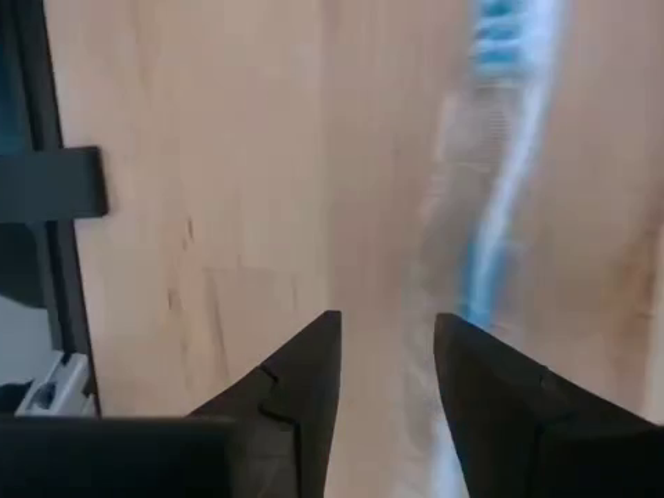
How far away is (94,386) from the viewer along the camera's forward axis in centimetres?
18.5

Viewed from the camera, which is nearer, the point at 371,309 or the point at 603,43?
the point at 603,43

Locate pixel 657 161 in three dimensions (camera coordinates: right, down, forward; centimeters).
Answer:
(7.9, -2.1, 10.4)

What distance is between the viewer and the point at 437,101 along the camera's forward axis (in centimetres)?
11.9

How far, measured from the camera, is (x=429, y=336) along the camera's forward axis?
0.428 feet

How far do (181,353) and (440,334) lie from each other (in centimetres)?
10.3

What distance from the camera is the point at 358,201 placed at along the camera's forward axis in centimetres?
13.2

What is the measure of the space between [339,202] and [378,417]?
0.069 metres

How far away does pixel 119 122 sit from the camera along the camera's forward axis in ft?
0.510

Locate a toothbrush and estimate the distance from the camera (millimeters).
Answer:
[515,168], 115 millimeters

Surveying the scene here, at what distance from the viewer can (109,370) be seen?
7.01 inches

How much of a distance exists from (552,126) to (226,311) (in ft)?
0.375

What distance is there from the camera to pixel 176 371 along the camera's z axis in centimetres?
16.7

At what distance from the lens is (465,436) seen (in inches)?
3.30

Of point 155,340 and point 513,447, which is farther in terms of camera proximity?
point 155,340

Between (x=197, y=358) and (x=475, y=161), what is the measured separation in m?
0.116

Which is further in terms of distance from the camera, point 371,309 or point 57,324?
point 57,324

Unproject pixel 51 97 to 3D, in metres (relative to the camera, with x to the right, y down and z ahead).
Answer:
(-0.099, -0.054, 0.163)
